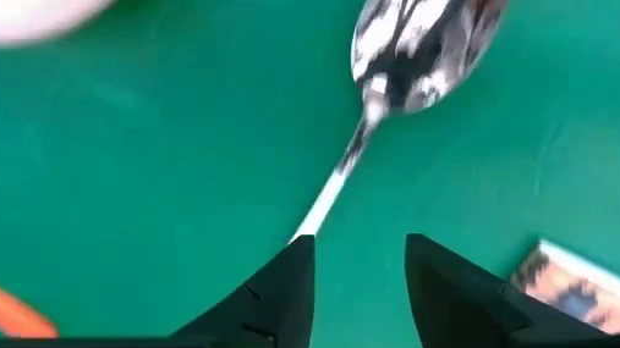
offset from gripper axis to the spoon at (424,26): right: 2 centimetres / up: 6 centimetres
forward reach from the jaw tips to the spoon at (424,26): 2 centimetres
